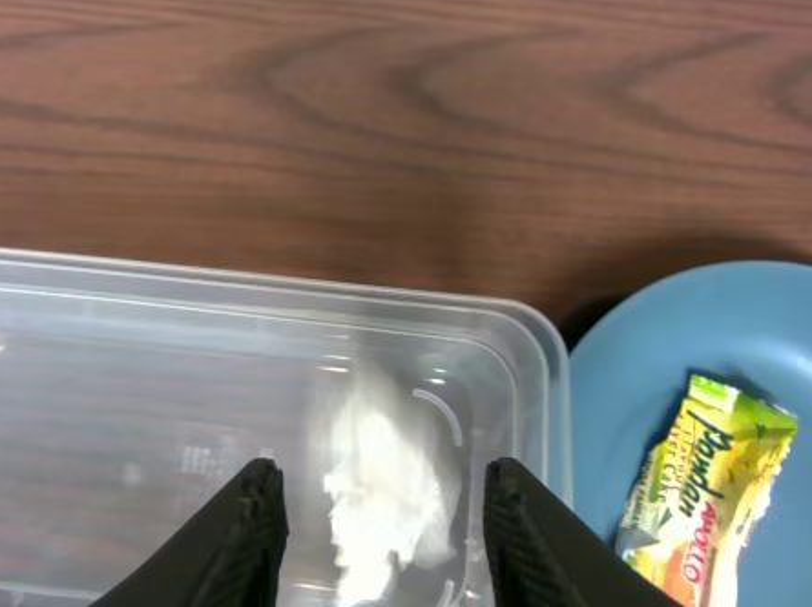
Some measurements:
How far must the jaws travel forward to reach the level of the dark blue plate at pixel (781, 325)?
15.2 cm
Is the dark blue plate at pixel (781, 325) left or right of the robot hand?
right
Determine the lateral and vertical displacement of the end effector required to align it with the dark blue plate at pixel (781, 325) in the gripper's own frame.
right 17.7 cm, down 5.9 cm
